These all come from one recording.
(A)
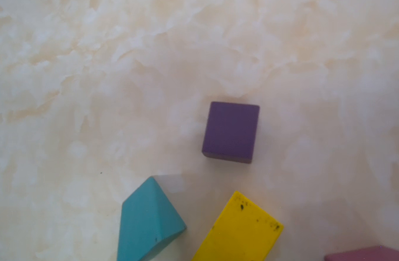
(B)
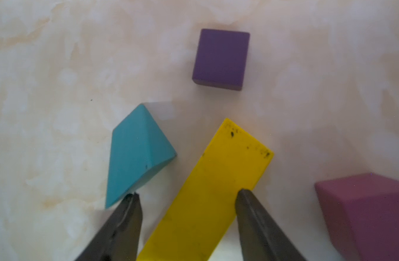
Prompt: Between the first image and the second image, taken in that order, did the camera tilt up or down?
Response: Down.

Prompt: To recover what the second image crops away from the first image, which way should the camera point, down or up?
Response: Up.

